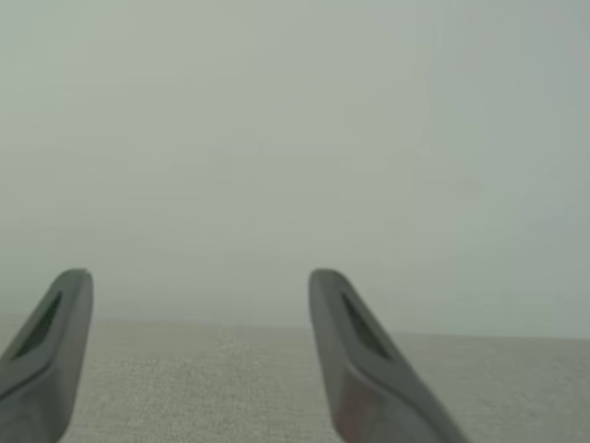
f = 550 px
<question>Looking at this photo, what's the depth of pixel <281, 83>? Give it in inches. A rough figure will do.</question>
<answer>22 inches.</answer>
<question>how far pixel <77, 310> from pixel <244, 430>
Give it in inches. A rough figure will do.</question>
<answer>9 inches.</answer>
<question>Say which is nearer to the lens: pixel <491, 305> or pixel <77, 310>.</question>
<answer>Pixel <77, 310>.</answer>
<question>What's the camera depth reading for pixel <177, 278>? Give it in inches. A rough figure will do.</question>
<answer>25 inches.</answer>
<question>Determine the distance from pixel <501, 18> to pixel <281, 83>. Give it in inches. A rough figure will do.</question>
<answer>8 inches.</answer>
